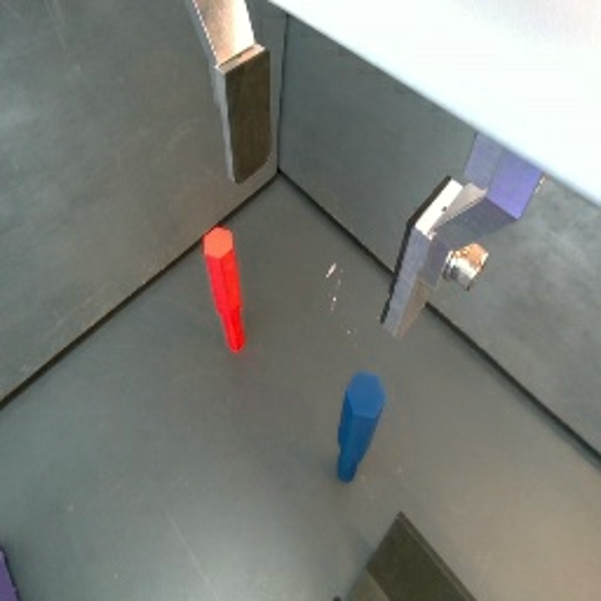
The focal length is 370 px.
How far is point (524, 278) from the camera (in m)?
0.31
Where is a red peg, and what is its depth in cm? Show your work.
Location: (226, 289)
Edge pixels: (215, 229), (234, 352)
Apparent span = √((234 - 215)² + (352 - 229)²) = 124 px
True span ≈ 10.0 cm
Distance from the camera = focal length × true span / apparent span = 370 × 10.0 / 124 = 29.8 cm
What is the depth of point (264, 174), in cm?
42.7
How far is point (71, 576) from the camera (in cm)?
25.1
